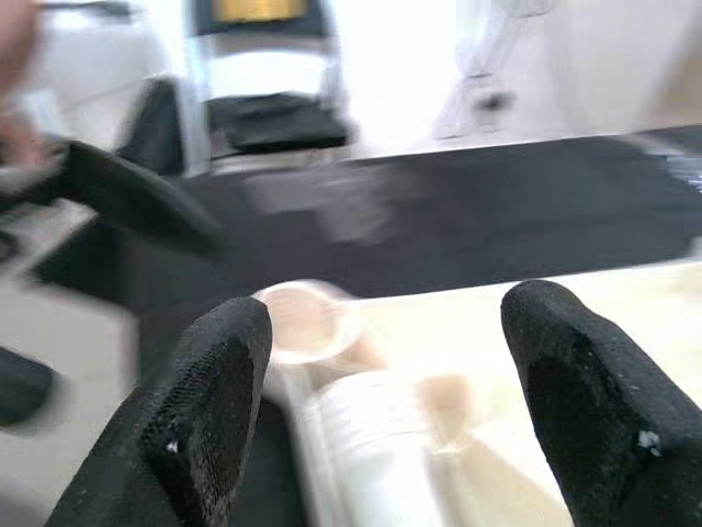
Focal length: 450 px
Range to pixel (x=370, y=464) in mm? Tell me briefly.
Close to 179 mm.
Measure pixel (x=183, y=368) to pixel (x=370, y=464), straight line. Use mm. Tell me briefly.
About 132 mm apart.
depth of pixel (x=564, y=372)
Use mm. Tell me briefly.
Depth: 75 mm.
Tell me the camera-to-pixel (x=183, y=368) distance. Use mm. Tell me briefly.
70 mm, roughly.
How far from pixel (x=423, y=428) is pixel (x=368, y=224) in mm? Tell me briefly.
About 191 mm.
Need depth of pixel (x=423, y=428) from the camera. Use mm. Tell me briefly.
193 mm or so.
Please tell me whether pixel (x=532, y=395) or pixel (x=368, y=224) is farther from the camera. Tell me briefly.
Pixel (x=368, y=224) is the farther one.
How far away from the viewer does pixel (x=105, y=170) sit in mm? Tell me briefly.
That's 207 mm.
